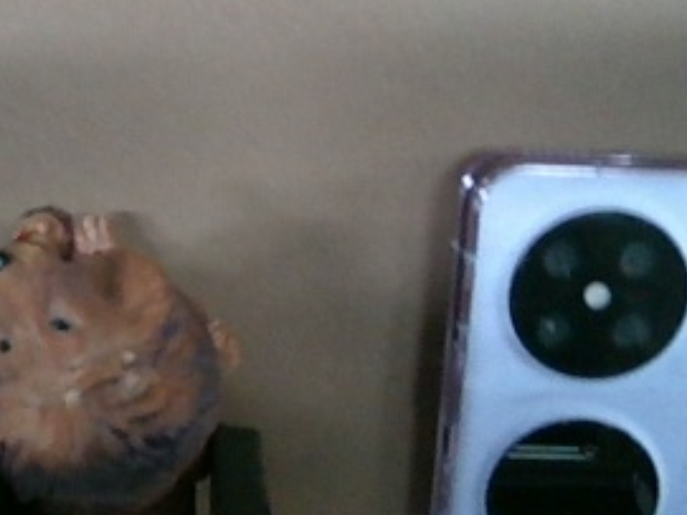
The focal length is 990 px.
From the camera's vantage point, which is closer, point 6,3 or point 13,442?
point 13,442

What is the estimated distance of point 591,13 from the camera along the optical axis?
18.5 centimetres

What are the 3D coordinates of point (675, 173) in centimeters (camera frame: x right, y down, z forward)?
(5.6, -1.5, 18.0)

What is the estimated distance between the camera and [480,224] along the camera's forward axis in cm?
17.8

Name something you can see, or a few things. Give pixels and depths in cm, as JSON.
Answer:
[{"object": "lion statue", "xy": [89, 414], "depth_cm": 11.9}]

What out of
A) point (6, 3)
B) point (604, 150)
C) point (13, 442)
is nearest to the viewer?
point (13, 442)

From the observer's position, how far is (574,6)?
18.4 centimetres

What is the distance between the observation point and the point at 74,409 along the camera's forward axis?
4.65 inches

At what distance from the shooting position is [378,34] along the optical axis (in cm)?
18.1

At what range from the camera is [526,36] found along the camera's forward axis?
0.185 meters

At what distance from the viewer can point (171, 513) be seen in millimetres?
148

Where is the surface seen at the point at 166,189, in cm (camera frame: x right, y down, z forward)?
(-3.4, -1.3, 18.6)

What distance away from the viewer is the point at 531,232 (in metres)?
0.178

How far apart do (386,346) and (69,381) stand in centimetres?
9.2

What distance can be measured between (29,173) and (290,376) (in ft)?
0.214

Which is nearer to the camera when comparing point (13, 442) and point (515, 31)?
point (13, 442)

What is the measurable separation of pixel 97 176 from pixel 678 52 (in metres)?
0.110

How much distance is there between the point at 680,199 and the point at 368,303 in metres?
0.058
